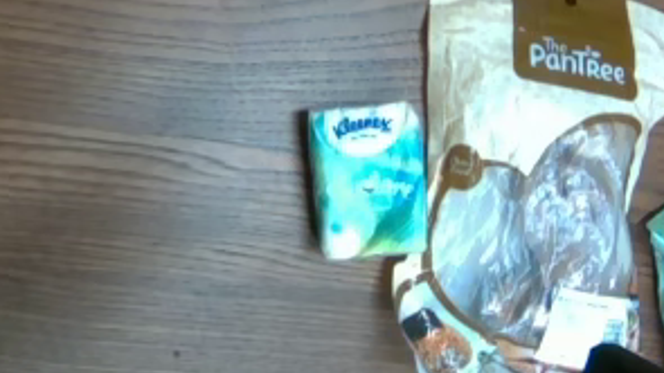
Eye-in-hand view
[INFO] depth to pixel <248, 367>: 39.0 cm
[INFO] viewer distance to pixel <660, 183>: 45.0 cm
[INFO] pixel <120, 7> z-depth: 35.8 cm
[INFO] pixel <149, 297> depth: 37.3 cm
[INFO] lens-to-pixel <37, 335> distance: 35.9 cm
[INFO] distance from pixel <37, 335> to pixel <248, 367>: 11.0 cm
